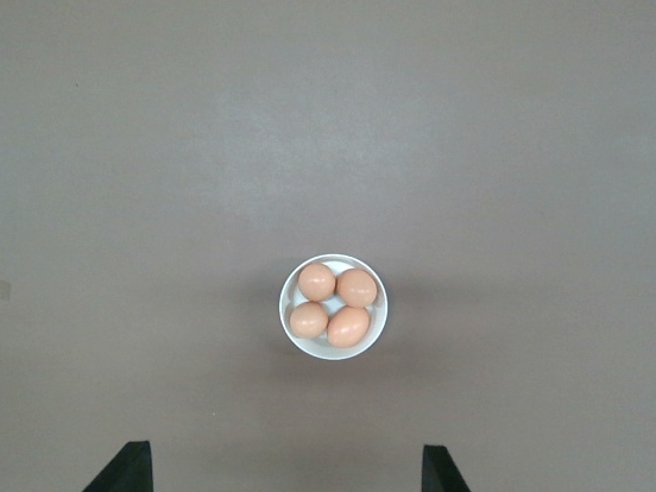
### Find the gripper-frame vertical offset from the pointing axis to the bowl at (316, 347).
5.2 cm down

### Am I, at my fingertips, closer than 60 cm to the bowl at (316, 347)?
yes

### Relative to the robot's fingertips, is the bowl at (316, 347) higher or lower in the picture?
higher

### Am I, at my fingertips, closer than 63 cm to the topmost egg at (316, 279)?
yes

